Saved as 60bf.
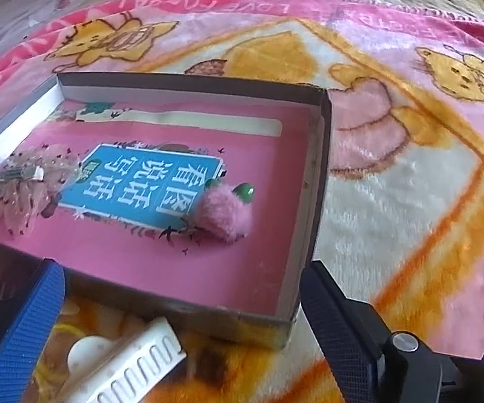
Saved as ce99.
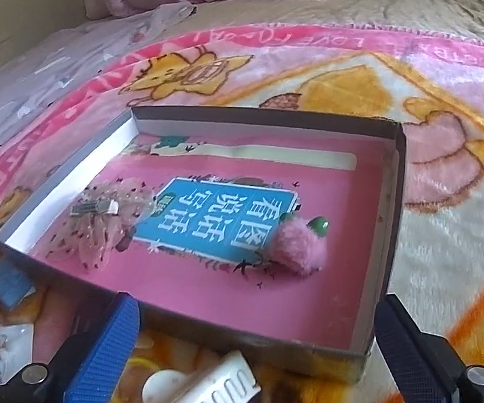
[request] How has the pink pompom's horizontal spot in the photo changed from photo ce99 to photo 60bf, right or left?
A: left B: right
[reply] A: left
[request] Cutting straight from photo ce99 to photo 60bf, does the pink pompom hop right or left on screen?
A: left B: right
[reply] A: left
